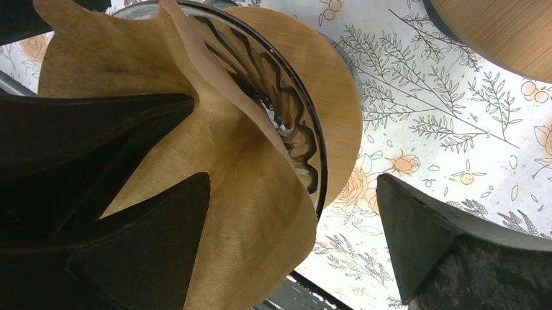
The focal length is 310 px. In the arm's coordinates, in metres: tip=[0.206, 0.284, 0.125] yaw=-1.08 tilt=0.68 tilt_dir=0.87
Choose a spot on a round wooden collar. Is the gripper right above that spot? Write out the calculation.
Round wooden collar: at (317, 63)
Going straight down, the gripper lands at: (336, 128)
Gap right in the picture ≈ 0.010 m, after correcting for the viewing angle (in raw pixels, the point is left of the landing spot)
Gap up in the picture ≈ 0.054 m
Picture right, in the arm's axes = (cos(yaw), sin(yaw)) = (cos(-1.08), sin(-1.08)) = (0.471, -0.882)
Picture up, in the arm's axes = (-sin(yaw), cos(yaw)) = (0.882, 0.471)
Move = gap right × picture right + gap up × picture up = 0.010 × (0.471, -0.882) + 0.054 × (0.882, 0.471) = (0.052, 0.017) m
Goal = tip + move = (0.206, 0.284) + (0.052, 0.017) = (0.258, 0.301) m
Length of the move = √(0.052² + 0.017²) = 0.055 m
Lined up (within 0.02 m)? 0.055 ≥ 0.02, so no
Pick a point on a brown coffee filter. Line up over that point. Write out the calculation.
Brown coffee filter: at (114, 56)
Going straight down, the gripper lands at: (336, 128)
Gap right in the picture ≈ -0.050 m
Gap up in the picture ≈ 0.057 m
Picture right, in the arm's axes = (cos(yaw), sin(yaw)) = (cos(-1.08), sin(-1.08)) = (0.471, -0.882)
Picture up, in the arm's axes = (-sin(yaw), cos(yaw)) = (0.882, 0.471)
Move = gap right × picture right + gap up × picture up = -0.050 × (0.471, -0.882) + 0.057 × (0.882, 0.471) = (0.027, 0.071) m
Goal = tip + move = (0.206, 0.284) + (0.027, 0.071) = (0.233, 0.355) m
Length of the move = √(0.027² + 0.071²) = 0.076 m
Already lined up (within 0.02 m)? 0.076 ≥ 0.02, so no
